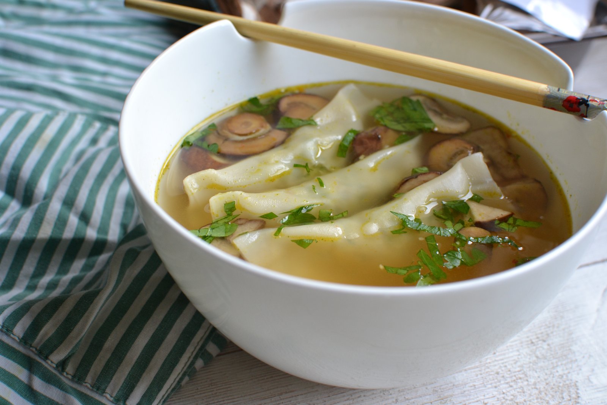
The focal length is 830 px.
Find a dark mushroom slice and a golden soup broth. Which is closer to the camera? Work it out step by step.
Dark mushroom slice: at (247, 142), depth ≈ 31.6 cm
Golden soup broth: at (390, 243), depth ≈ 27.4 cm
Compare the depths: 27.4 < 31.6
Closer: golden soup broth
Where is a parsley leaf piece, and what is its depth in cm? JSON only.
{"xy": [403, 115], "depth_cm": 32.8}
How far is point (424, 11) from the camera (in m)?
0.323
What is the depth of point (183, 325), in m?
0.282
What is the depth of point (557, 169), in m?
0.296
